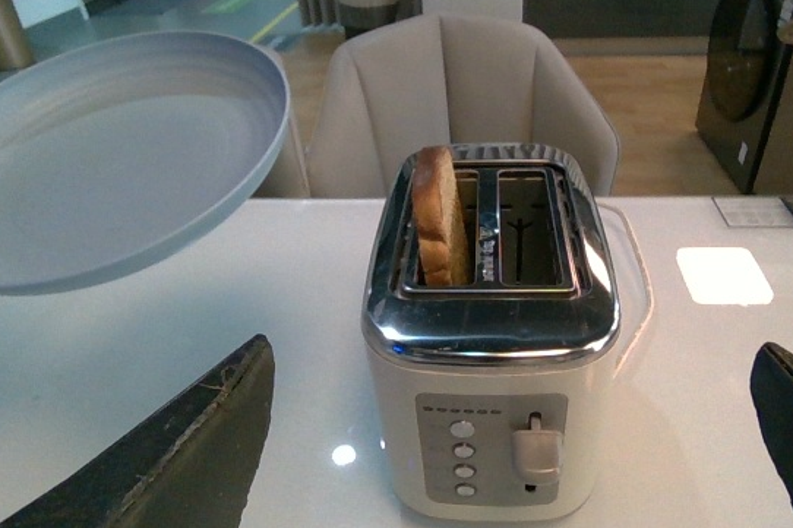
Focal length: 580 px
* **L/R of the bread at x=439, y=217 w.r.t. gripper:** left
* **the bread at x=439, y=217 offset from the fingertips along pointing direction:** 25 cm
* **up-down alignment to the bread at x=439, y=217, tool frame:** 11 cm down
